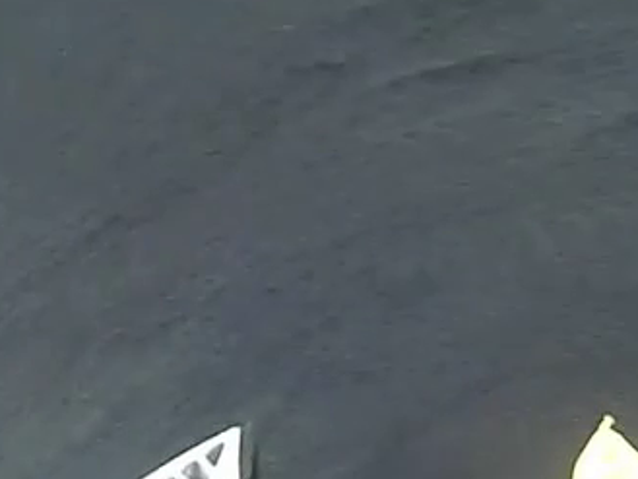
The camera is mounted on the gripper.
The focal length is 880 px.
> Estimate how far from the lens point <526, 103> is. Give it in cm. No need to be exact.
about 16 centimetres
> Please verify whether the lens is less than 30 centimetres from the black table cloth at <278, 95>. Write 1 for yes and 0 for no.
1
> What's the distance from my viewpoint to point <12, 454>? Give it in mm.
about 163 millimetres
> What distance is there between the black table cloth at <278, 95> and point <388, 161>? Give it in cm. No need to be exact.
about 3 centimetres
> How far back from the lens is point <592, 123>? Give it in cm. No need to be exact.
about 16 centimetres
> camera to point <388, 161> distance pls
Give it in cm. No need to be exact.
about 17 centimetres
